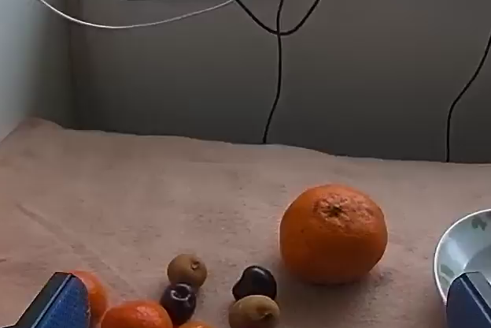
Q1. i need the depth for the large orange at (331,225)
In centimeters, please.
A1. 30.0 cm

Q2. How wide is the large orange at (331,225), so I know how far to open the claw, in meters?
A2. 0.071 m

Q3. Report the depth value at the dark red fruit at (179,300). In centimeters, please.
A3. 27.8 cm

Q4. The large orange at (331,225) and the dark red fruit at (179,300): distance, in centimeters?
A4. 10.5 cm

